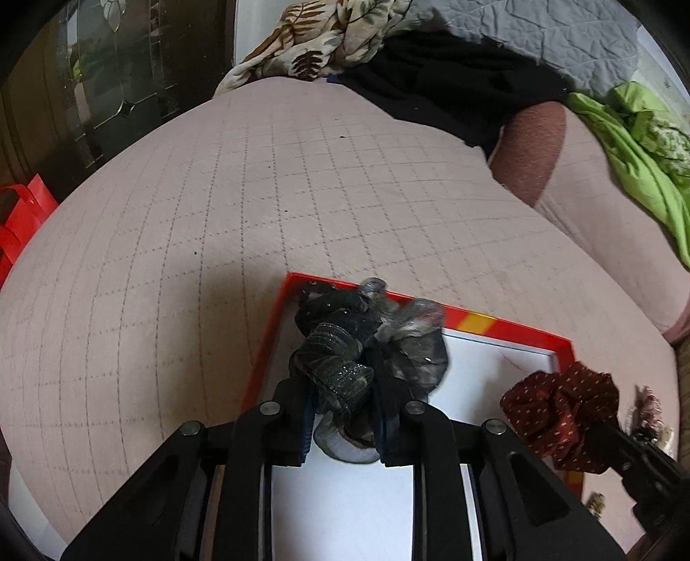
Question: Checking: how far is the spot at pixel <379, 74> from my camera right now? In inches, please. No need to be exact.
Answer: 16 in

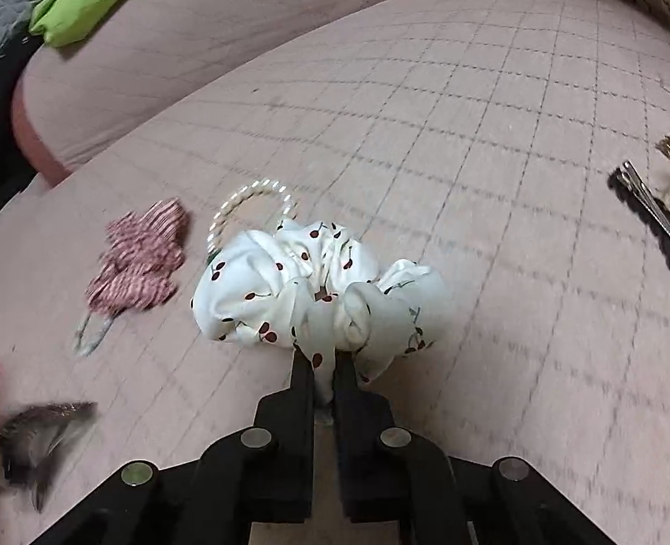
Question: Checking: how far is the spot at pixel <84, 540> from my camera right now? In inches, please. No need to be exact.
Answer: 2 in

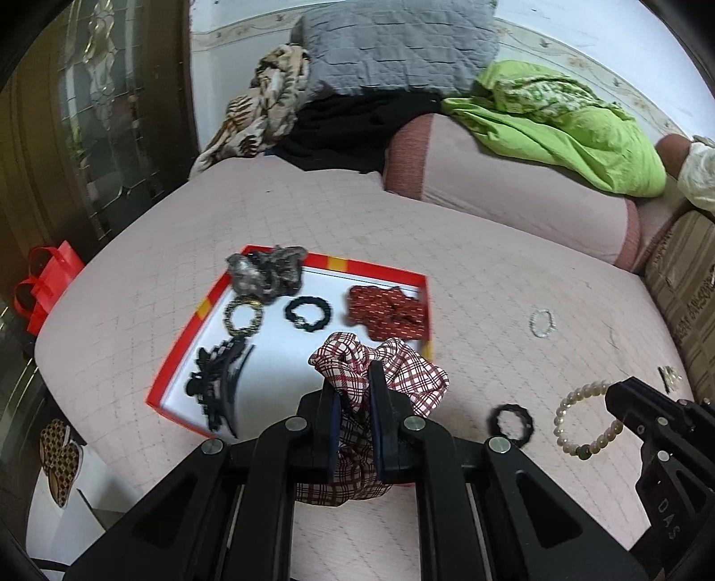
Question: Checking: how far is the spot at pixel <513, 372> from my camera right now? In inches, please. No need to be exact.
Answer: 12 in

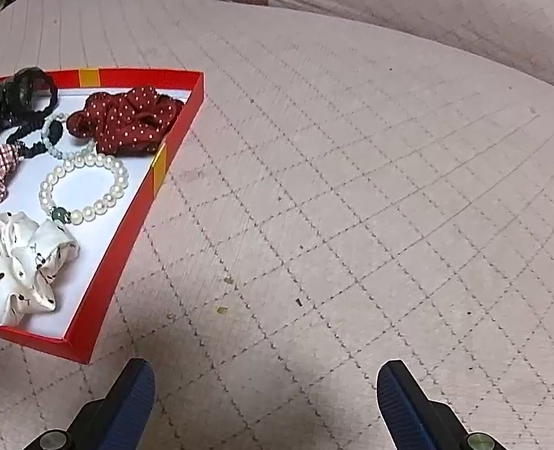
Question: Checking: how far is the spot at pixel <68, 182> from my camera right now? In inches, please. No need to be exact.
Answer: 10 in

